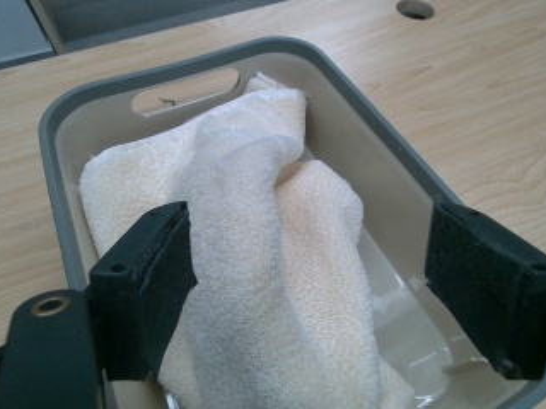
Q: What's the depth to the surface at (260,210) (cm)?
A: 16.2 cm
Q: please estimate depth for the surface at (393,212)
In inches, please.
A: 9.7 in
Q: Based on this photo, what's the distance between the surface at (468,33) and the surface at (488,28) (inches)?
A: 1.3 in
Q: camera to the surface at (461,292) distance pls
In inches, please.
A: 3.4 in
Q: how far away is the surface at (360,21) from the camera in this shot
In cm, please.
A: 45.2 cm
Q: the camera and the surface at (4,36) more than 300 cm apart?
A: no
